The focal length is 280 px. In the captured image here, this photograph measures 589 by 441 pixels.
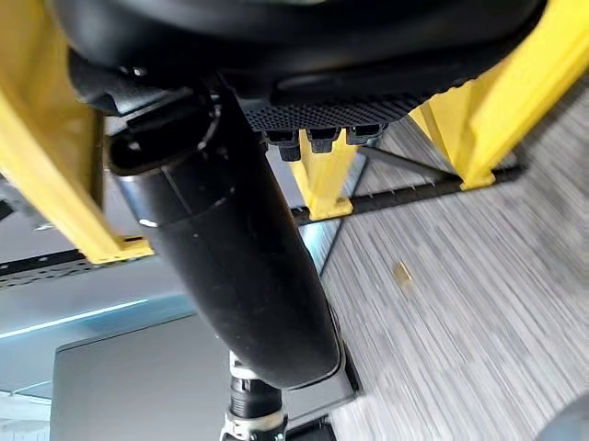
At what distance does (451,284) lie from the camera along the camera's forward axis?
1.009m

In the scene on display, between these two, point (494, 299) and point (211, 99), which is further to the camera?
point (494, 299)

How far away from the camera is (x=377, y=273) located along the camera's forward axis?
1.415 meters

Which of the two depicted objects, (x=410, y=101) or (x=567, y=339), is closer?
(x=410, y=101)

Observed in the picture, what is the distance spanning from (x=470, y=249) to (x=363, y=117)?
101.3 centimetres

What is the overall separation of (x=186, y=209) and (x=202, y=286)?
0.020 metres

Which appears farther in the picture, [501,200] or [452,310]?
[452,310]

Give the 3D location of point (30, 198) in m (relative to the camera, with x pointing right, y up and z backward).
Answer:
(-0.320, 0.035, -0.340)

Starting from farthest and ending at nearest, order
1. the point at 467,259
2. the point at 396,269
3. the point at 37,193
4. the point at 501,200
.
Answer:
the point at 396,269, the point at 467,259, the point at 501,200, the point at 37,193

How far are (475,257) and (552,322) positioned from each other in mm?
251

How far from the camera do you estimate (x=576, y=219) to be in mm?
650

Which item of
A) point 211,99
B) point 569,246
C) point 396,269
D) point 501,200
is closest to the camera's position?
point 211,99

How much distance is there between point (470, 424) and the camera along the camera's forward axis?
1029mm

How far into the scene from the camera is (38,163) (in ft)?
1.022

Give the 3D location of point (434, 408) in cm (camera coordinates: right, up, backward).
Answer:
(60.5, -77.5, -119.9)

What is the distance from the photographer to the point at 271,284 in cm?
6.7

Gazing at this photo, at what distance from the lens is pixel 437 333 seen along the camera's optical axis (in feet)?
3.651

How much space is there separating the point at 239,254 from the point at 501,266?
1003mm

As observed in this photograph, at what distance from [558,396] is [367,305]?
2.864 feet

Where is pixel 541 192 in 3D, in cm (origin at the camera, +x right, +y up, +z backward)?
(62.9, 9.0, -71.0)

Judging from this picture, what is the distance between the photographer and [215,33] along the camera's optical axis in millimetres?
46

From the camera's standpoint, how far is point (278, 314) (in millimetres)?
72

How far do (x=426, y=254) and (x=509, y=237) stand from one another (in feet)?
1.050
